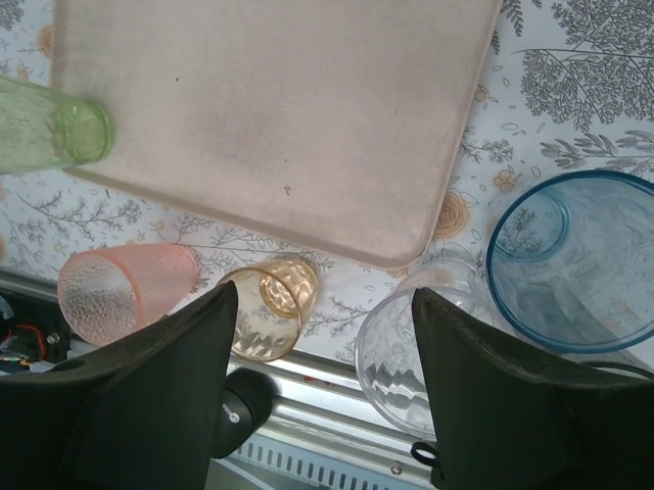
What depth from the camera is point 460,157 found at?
0.31 meters

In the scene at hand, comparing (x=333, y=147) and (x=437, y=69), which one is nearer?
(x=437, y=69)

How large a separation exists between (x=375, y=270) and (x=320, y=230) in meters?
0.06

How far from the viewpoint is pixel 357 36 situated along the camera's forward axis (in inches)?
12.20

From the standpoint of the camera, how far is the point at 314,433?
39.2 centimetres

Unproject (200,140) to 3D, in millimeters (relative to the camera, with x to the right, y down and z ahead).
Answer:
(-115, -93, 361)

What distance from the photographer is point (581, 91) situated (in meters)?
0.28

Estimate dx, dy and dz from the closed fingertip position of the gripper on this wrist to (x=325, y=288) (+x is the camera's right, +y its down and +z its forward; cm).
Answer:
(-0.1, 2.1, 21.1)

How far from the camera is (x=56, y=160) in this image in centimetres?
33.4

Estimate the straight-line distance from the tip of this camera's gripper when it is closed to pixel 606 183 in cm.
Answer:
13.4

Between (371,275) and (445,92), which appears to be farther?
(371,275)

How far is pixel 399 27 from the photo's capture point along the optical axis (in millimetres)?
301

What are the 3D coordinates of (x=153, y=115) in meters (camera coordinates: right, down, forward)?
(-0.162, -0.118, 0.369)

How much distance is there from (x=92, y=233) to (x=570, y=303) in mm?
451

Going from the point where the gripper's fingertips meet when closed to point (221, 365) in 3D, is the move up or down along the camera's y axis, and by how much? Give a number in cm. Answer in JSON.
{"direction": "down", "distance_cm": 2.0}

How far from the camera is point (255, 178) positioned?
354 mm

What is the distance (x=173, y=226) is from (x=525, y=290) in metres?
0.32

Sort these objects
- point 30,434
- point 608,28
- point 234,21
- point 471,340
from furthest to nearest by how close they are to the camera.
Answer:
point 234,21
point 608,28
point 471,340
point 30,434

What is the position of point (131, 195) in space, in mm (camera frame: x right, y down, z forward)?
(-194, -47, 393)

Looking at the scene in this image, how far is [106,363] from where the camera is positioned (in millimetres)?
75

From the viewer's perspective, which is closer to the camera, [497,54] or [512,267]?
[497,54]

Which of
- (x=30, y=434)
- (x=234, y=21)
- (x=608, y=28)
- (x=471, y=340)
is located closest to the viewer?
(x=30, y=434)

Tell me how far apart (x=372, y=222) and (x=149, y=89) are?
0.777 feet

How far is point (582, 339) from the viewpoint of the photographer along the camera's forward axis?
19.3cm

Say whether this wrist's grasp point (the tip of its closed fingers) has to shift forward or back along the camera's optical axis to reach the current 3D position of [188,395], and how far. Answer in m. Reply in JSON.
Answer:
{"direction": "back", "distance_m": 0.051}

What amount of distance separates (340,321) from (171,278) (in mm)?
152

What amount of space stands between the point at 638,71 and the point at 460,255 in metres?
0.17
